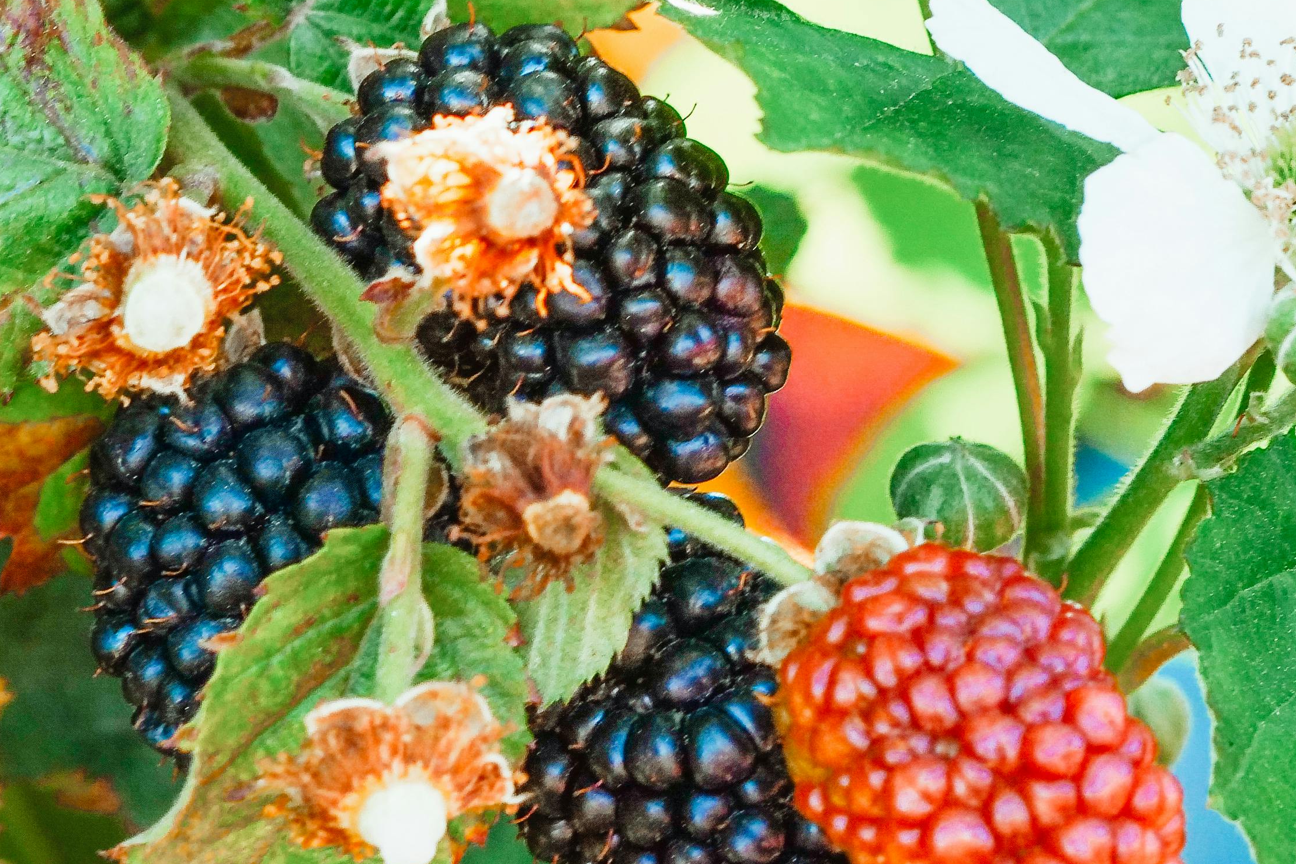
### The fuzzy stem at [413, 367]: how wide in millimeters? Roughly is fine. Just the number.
3

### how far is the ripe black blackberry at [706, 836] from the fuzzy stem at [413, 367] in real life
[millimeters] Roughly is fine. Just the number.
26

